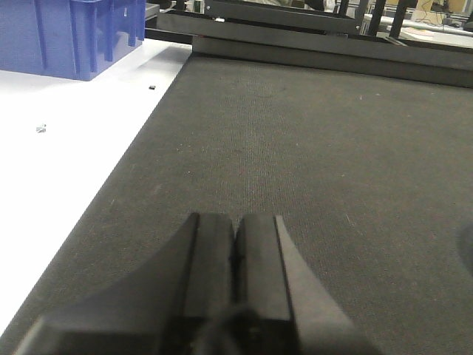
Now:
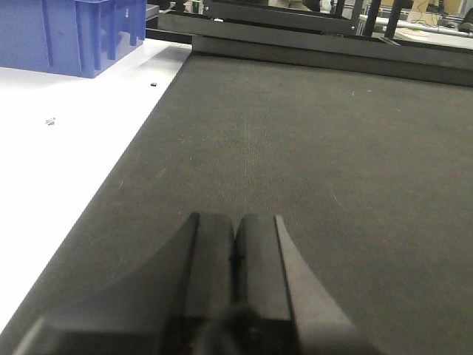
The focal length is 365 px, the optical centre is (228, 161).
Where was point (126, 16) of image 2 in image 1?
[125, 16]
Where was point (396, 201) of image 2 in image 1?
[412, 220]
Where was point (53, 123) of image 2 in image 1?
[44, 130]
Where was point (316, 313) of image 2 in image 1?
on the gripper
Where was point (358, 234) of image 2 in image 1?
[372, 261]
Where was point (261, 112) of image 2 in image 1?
[264, 118]
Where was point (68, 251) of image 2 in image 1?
[48, 284]
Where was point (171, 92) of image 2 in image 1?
[170, 96]
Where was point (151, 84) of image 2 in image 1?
[149, 87]
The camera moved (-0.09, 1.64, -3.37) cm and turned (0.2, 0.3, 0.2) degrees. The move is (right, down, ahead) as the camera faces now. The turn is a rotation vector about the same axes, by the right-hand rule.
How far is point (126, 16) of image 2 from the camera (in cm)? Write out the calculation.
In image 1: (125, 16)
Lens distortion: small
Without the rotation = (125, 16) rotated by (-0.2, -0.3, -0.2) degrees = (123, 18)
Shift in x = 123 - 126 = -3 px, too small to triangulate
Estimated depth ~ 92.6 cm
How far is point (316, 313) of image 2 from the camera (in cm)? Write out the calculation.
In image 1: it moves with the camera, so can't triangulate
Estimated depth ~ 7.2 cm
